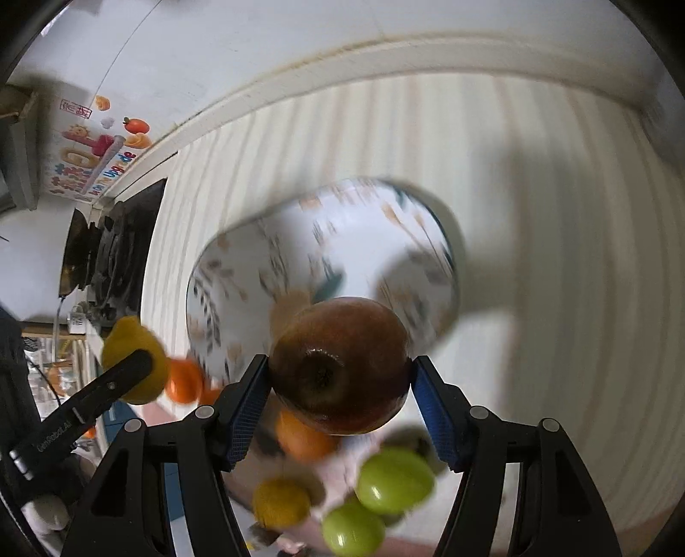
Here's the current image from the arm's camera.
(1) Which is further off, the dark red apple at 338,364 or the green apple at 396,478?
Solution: green apple
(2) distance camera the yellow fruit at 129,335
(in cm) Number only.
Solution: 13.9
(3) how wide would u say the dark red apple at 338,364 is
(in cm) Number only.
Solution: 5.7
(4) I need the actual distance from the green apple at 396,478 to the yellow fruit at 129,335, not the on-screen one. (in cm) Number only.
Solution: 20.4
